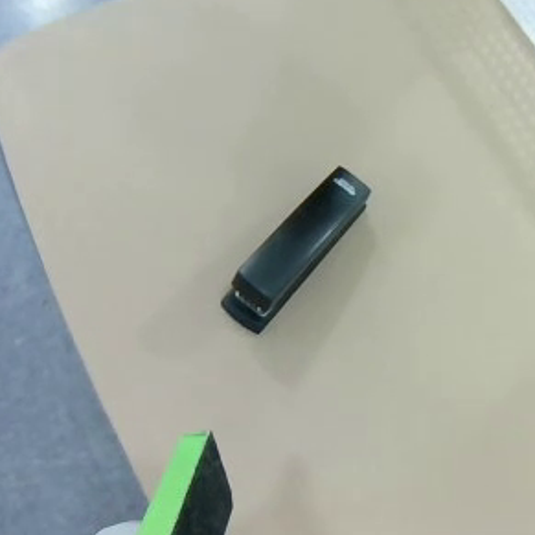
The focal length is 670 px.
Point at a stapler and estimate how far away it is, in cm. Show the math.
Location: (296, 249)
Edges: (233, 319), (355, 176)
Apparent size = sqrt((355 - 233)^2 + (319 - 176)^2) = 188 px
Physical size ≈ 12.0 cm
Distance = focal length * physical size / apparent size = 670 * 12.0 / 188 = 42.8 cm
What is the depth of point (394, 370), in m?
0.435
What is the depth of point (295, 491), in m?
0.397
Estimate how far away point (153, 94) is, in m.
0.472
